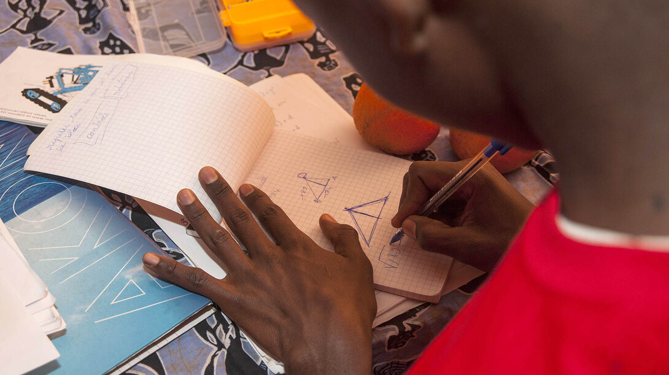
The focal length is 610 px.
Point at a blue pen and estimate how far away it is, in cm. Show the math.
Location: (460, 180)
Opposite edges: (390, 242), (504, 143)
Size in the image = √((504 - 390)² + (242 - 143)²) = 151 px
True size ≈ 10.1 cm
Distance from the camera = focal length × true size / size in the image = 610 × 10.1 / 151 = 40.8 cm
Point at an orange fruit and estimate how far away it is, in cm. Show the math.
Location: (391, 124)
Opposite edges: (353, 105), (429, 143)
Size in the image = √((429 - 353)² + (143 - 105)²) = 85 px
True size ≈ 6.6 cm
Distance from the camera = focal length × true size / size in the image = 610 × 6.6 / 85 = 47.4 cm
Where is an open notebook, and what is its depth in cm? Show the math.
Location: (239, 152)
Opposite edges: (72, 102), (450, 259)
Size in the image = √((450 - 72)² + (259 - 102)²) = 409 px
True size ≈ 31.1 cm
Distance from the camera = focal length × true size / size in the image = 610 × 31.1 / 409 = 46.4 cm
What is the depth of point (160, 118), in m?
0.462
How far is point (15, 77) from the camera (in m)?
0.525
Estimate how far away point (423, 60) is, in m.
0.266
